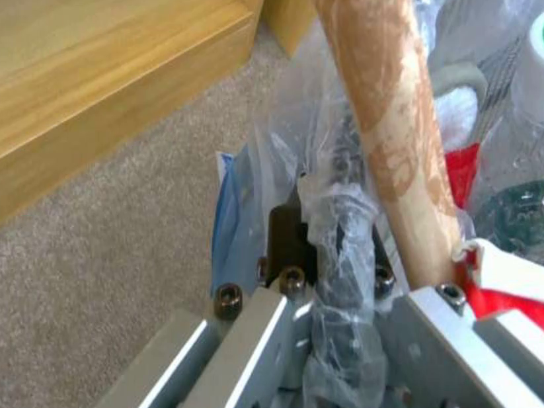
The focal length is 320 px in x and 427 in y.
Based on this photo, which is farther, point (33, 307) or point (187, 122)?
point (187, 122)

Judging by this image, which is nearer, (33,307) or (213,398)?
(213,398)

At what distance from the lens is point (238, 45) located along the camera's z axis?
514 millimetres

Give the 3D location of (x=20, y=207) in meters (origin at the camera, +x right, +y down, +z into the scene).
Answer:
(-0.293, 0.003, 0.384)

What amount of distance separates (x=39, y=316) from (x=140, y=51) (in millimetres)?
256

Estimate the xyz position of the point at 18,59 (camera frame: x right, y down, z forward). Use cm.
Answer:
(-27.0, -11.5, 35.0)

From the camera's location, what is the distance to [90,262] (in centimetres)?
39.7

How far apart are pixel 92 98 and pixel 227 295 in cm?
34.2

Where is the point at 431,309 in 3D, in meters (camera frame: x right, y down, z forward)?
(0.040, 0.020, 0.079)

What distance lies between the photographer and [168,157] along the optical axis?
468 millimetres

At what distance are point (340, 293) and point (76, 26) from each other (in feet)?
1.38

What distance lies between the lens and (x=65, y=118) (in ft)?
1.14

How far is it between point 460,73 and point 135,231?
0.39m

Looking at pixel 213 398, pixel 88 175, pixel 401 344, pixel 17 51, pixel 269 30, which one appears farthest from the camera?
pixel 269 30

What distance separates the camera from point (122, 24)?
405 millimetres

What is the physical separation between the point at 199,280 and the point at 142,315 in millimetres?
76

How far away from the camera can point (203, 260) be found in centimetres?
44.0

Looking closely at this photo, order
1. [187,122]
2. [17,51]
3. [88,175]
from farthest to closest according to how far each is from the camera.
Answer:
[187,122]
[88,175]
[17,51]

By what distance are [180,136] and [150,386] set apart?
1.454 ft

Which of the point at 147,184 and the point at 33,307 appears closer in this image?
the point at 33,307

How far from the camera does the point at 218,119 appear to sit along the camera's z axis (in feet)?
1.69

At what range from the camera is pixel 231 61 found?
1.722ft

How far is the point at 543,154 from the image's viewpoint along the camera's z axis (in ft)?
0.42
